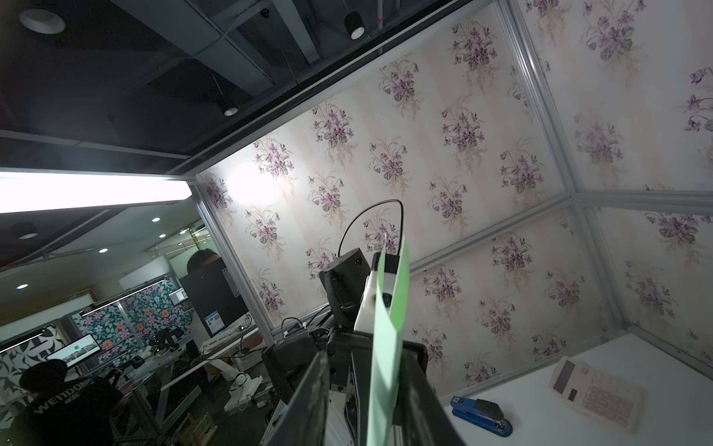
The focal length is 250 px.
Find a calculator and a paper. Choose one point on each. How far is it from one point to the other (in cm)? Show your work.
Calculator: at (600, 395), depth ≈ 57.3 cm
Paper: at (377, 429), depth ≈ 8.4 cm
Gap across the image ≈ 62.8 cm
Depth gap = 57.3 − 8.4 = 48.9 cm
Distance = √(gap across the image² + depth gap²) = √(62.8² + 48.9²) = 79.6 cm
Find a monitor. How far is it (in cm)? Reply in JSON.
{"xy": [72, 354], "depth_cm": 251.8}
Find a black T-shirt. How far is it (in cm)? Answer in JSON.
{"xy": [65, 417], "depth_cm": 184.4}
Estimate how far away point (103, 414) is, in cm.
204.9
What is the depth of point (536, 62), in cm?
67.5
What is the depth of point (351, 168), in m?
0.781
